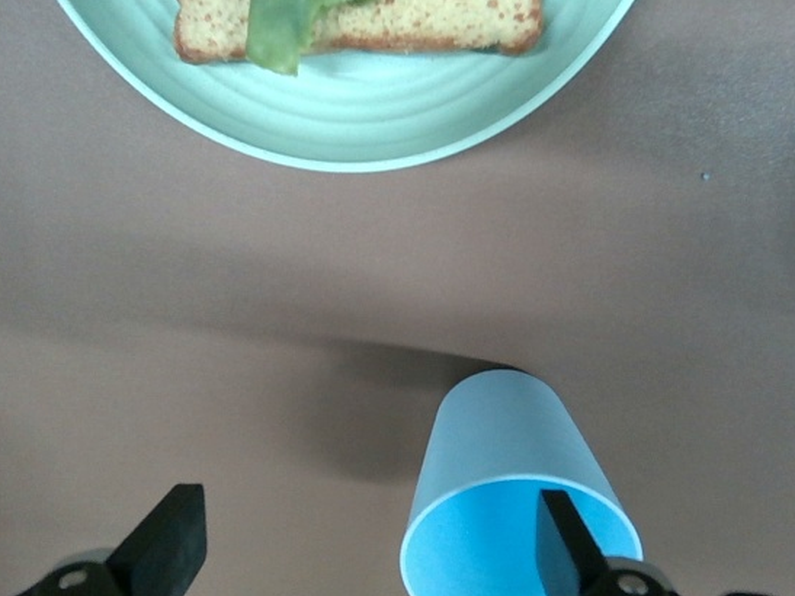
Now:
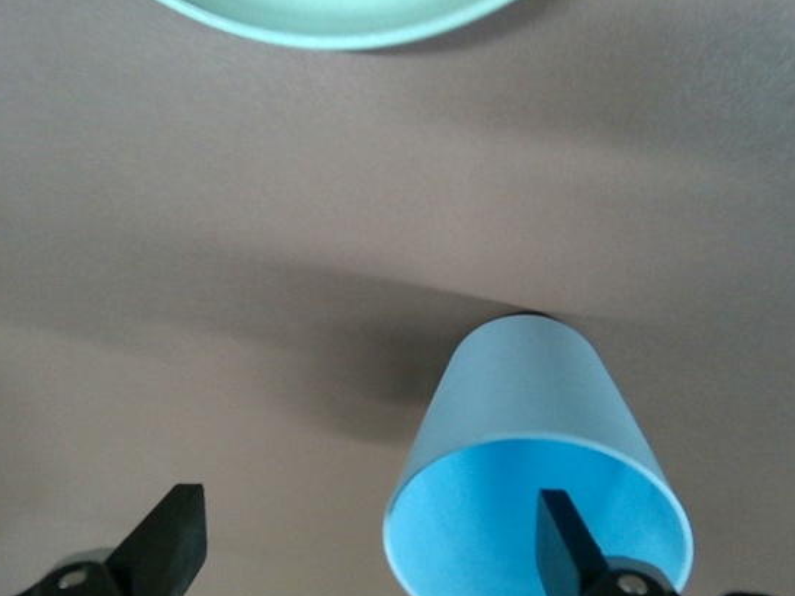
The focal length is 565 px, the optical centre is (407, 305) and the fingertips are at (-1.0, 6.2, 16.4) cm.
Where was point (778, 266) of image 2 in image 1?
[698, 324]
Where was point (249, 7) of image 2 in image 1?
[271, 134]
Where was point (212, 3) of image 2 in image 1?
[237, 130]
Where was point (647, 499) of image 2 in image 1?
[606, 520]
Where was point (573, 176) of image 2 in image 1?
[536, 259]
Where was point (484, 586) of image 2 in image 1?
out of view
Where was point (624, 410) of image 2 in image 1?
[585, 449]
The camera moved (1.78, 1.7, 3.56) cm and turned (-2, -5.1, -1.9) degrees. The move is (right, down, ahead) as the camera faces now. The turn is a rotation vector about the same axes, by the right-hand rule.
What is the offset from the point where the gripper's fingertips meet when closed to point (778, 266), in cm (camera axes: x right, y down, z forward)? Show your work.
Match in image 1: (698, 324)
Lens distortion: small
Without the rotation = (698, 324) rotated by (2, 5.1, 1.9) degrees = (764, 316)
Disparity in y = 316 − 266 = 50 px
Pixels from centre = 316 − 305 = 11 px
Depth = (focal length × move down − pixels from centre × move ahead) / disparity = (565 × 1.7 − 11 × 3.56) / 50 = (960.5 − 39.16) / 50 = 921.34 / 50 = 18.4 cm
Right of the camera = (x − centre x) × depth / focal length = (778 − 407) × 18.4 / 565 = 12.1 cm
Down from the camera = (y − centre y) × depth / focal length = (266 − 305) × 18.4 / 565 = -1.3 cm
From the fingertips = (right, down, depth) − fingertips = (12.1, -1.3, 18.4) − (-1.0, 6.2, 16.4) = (13.1, -7.5, 2.0) cm
Between the fingers? no
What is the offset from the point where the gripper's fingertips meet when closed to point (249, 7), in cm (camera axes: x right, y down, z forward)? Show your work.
Match in image 1: (271, 134)
Lens distortion: small
Without the rotation = (271, 134) rotated by (2, 5.1, 1.9) degrees = (328, 112)
Disparity in y = 112 − 7 = 105 px
Pixels from centre = 112 − 305 = -193 px
Depth = (focal length × move down − pixels from centre × move ahead) / disparity = (565 × 1.7 − (-193) × 3.56) / 105 = (960.5 − (-687.08)) / 105 = 1647.58 / 105 = 15.7 cm
Right of the camera = (x − centre x) × depth / focal length = (249 − 407) × 15.7 / 565 = -4.4 cm
Down from the camera = (y − centre y) × depth / focal length = (7 − 305) × 15.7 / 565 = -8.3 cm
From the fingertips = (right, down, depth) − fingertips = (-4.4, -8.3, 15.7) − (-1.0, 6.2, 16.4) = (-3.4, -14.5, -0.7) cm
Between the fingers? no
